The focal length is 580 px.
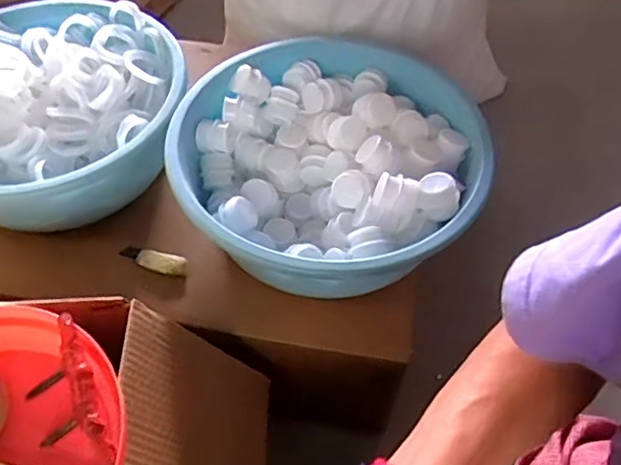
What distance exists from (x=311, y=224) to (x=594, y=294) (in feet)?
1.559

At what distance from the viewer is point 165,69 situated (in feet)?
2.696

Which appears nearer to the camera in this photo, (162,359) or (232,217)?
(162,359)

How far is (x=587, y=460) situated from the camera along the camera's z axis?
490 millimetres

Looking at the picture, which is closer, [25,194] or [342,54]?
[25,194]

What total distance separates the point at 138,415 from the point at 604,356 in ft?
1.230

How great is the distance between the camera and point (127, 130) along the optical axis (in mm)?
732

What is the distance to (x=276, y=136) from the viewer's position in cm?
78.6

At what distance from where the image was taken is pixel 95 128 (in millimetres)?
765

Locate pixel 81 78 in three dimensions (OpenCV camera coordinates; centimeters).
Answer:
(-32.2, -21.7, 80.8)

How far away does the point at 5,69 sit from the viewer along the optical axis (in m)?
0.749

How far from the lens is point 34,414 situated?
48.2 cm

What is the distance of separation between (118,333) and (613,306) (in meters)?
0.431

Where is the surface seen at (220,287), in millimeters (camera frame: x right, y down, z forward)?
(-114, 70, 736)

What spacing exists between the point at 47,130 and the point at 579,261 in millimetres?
663

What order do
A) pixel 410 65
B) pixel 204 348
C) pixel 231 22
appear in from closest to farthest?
pixel 204 348 → pixel 410 65 → pixel 231 22

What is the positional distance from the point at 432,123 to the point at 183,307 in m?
0.401

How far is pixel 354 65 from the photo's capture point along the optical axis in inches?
34.34

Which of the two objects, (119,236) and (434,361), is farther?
(434,361)

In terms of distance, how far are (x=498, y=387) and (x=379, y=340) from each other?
352mm

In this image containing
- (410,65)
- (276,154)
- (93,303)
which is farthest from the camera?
(410,65)

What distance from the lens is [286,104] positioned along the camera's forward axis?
31.72 inches

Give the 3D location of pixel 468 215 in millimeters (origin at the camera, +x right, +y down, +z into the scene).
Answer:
(166, -18, 617)
